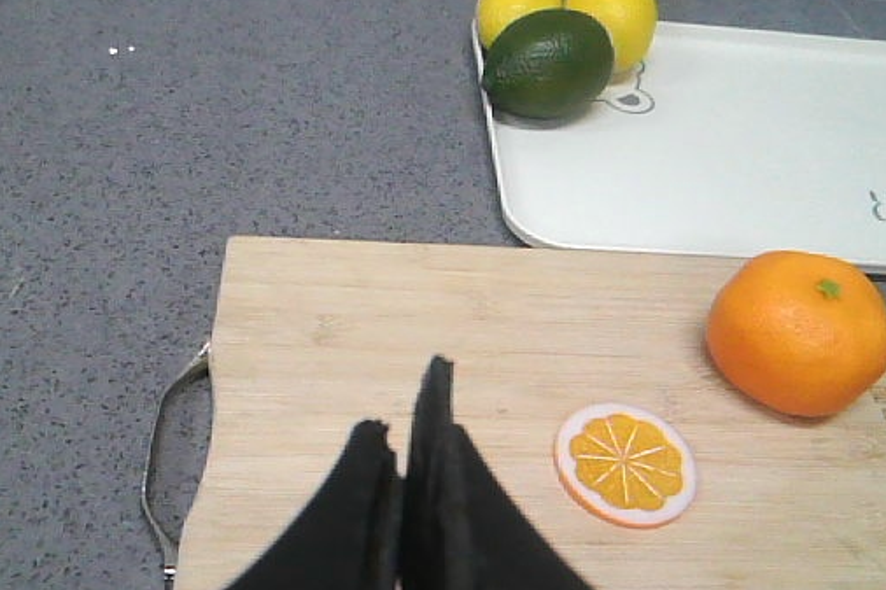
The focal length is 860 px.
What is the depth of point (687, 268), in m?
0.444
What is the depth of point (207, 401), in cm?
36.6
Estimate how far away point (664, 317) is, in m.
0.417
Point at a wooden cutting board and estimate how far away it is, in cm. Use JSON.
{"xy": [815, 576], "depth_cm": 32.6}
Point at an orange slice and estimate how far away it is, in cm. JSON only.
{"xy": [624, 463], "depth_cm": 34.8}
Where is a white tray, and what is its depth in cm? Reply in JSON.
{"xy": [753, 142], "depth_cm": 56.1}
